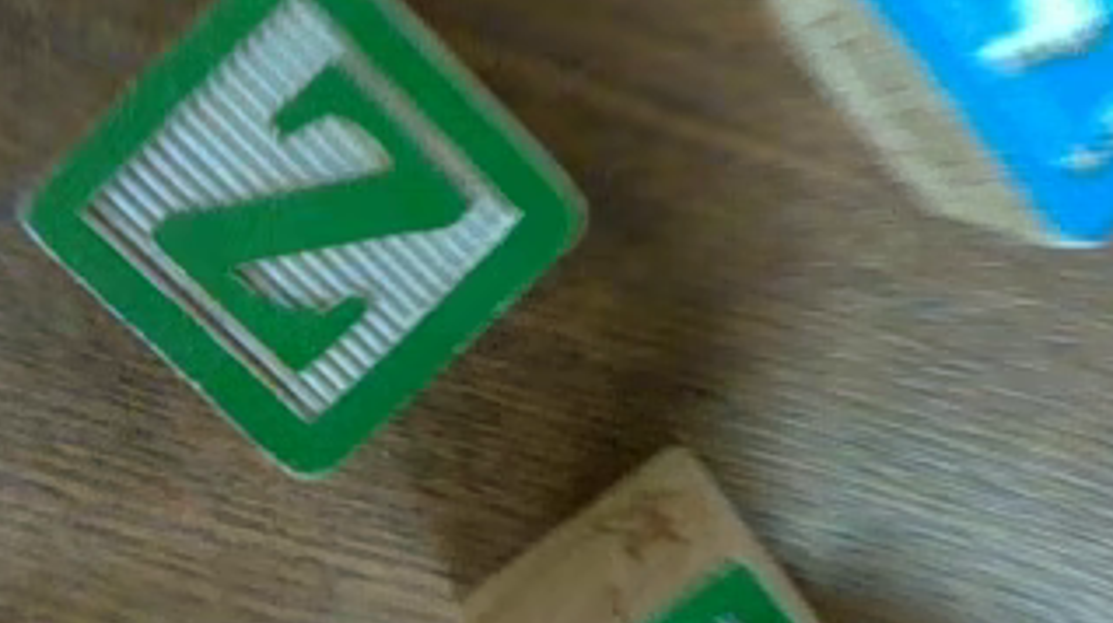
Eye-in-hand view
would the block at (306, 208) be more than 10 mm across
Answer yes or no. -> yes
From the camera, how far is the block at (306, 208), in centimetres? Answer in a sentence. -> The range from the camera to the block at (306, 208) is 8.3 cm.
